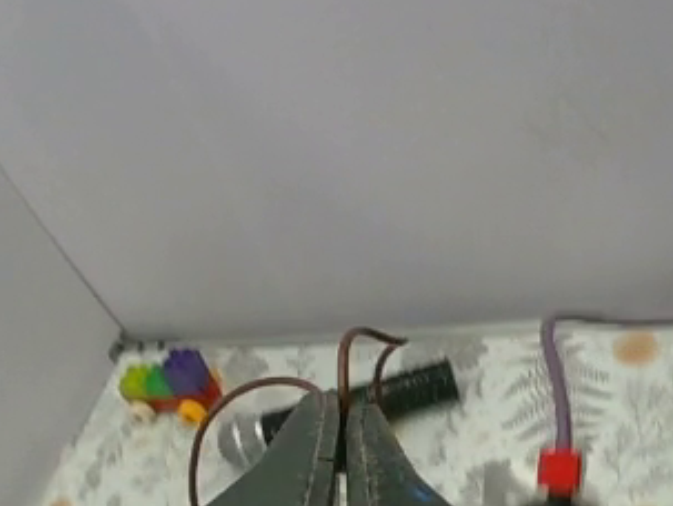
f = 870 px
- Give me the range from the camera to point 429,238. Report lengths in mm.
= 845
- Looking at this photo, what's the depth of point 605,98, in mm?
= 702
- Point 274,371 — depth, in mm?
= 921
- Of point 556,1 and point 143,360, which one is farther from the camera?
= point 143,360
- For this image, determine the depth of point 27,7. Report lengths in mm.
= 779
